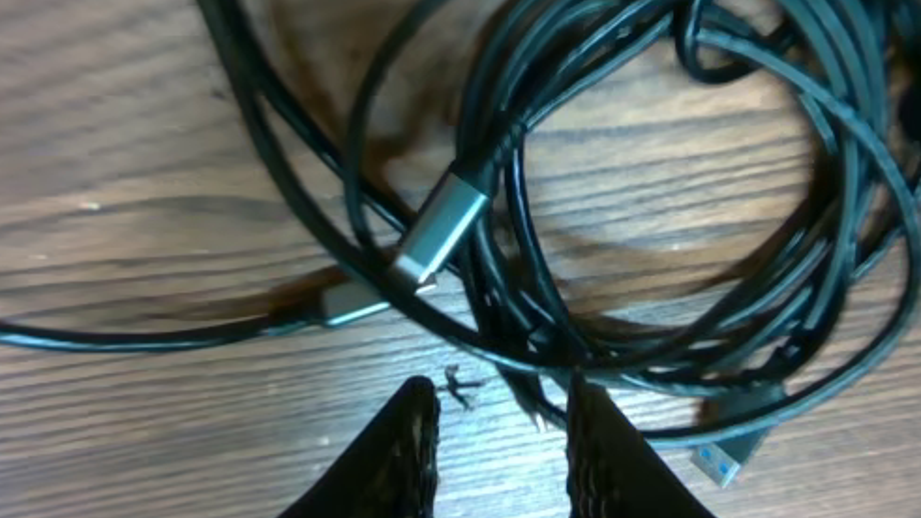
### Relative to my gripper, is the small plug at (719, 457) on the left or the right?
right

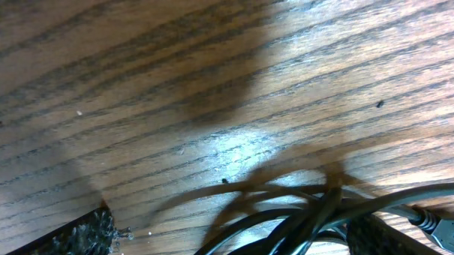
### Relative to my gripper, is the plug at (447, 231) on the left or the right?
right

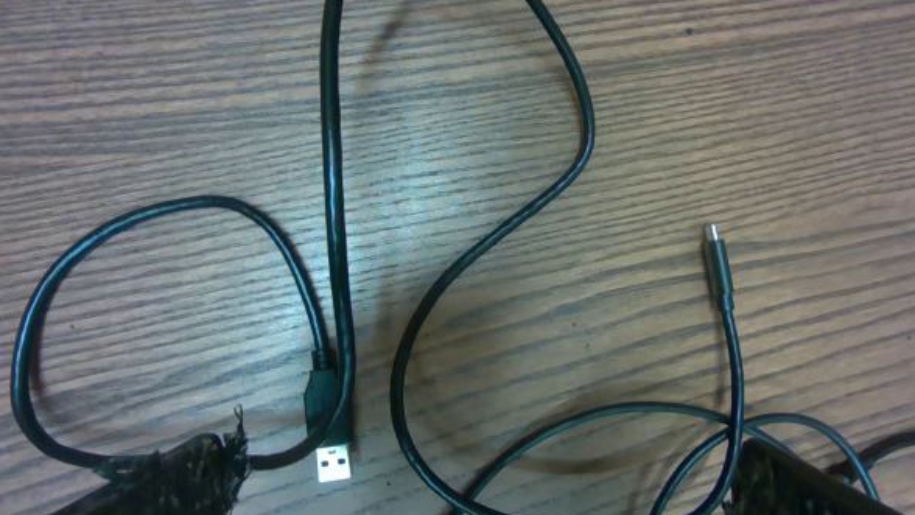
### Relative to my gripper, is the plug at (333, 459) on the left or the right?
left

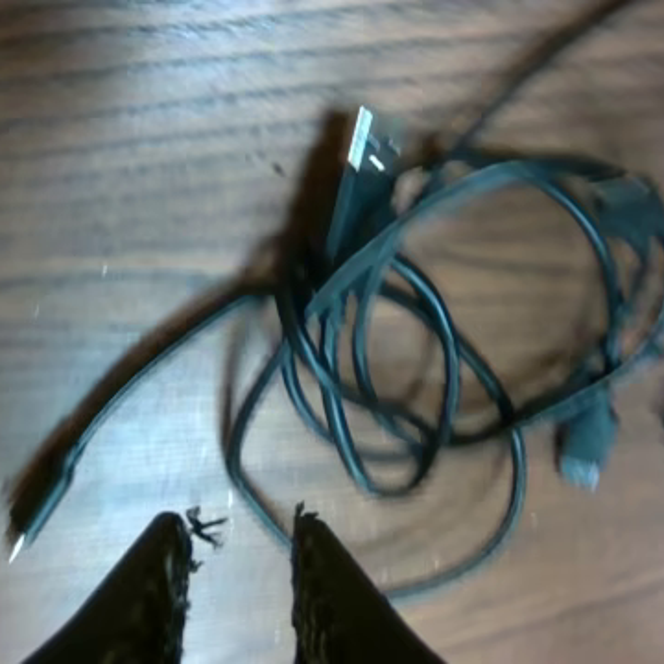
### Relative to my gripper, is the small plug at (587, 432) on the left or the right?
right

